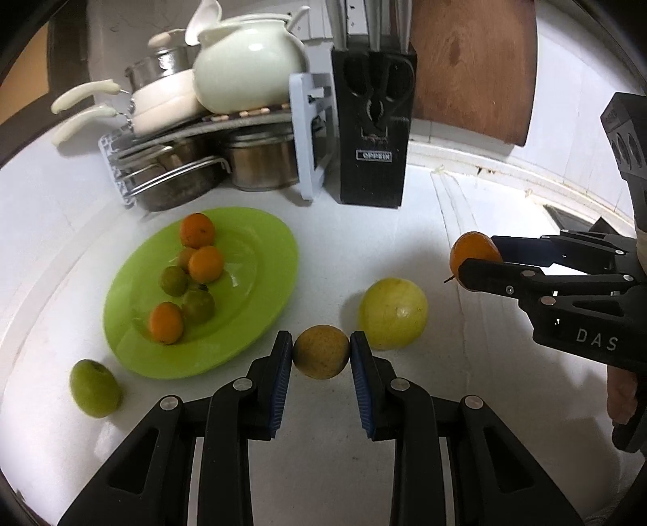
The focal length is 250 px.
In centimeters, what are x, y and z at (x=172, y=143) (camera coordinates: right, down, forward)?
(-21.4, -18.9, 27.8)

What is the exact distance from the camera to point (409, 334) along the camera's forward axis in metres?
0.149

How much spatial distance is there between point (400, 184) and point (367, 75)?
0.138m

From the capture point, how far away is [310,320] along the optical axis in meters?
0.197

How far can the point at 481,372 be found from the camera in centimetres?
15.1

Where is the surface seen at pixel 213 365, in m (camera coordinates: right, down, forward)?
(-0.073, 0.063, 0.151)

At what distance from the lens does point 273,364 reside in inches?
3.62

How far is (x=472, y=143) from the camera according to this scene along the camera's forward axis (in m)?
0.359

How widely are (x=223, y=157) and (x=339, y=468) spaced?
1.303ft

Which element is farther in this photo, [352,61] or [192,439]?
[352,61]

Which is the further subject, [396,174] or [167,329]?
[396,174]

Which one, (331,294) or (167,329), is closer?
(167,329)

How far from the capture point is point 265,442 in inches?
5.14

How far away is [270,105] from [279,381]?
0.294 m

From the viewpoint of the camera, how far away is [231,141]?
304 mm

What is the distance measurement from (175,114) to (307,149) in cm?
22.4

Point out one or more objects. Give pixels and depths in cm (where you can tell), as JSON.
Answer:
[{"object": "rack", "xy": [307, 134], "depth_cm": 23.9}, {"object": "wooden board", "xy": [473, 69]}, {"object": "green plate", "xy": [251, 300], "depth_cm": 20.1}, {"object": "black knife block", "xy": [373, 134], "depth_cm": 24.8}, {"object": "green fruit", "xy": [95, 387]}, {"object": "small brownish-yellow fruit", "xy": [320, 351], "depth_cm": 11.0}]

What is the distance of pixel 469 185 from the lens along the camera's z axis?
359mm
